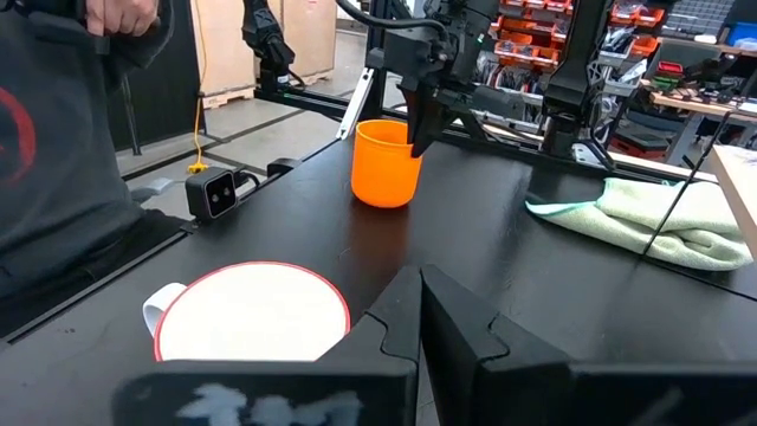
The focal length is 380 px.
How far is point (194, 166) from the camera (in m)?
2.42
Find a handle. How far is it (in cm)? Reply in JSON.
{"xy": [163, 296], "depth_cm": 19.0}
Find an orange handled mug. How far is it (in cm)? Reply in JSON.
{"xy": [385, 165], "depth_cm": 43.3}
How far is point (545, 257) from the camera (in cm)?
43.3
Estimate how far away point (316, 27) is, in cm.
364.7
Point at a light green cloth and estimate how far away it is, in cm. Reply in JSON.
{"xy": [698, 241], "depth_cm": 46.0}
